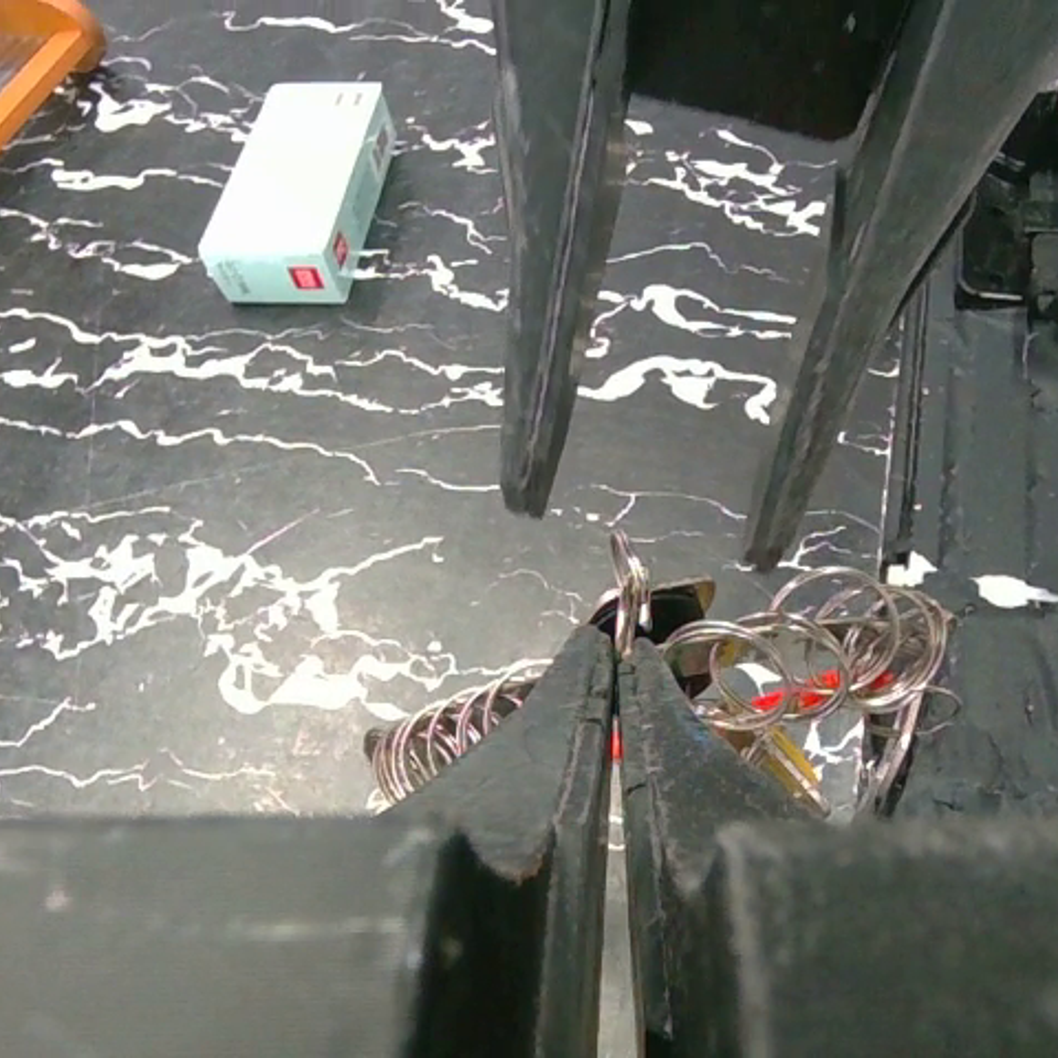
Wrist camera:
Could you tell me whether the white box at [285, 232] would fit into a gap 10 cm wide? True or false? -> true
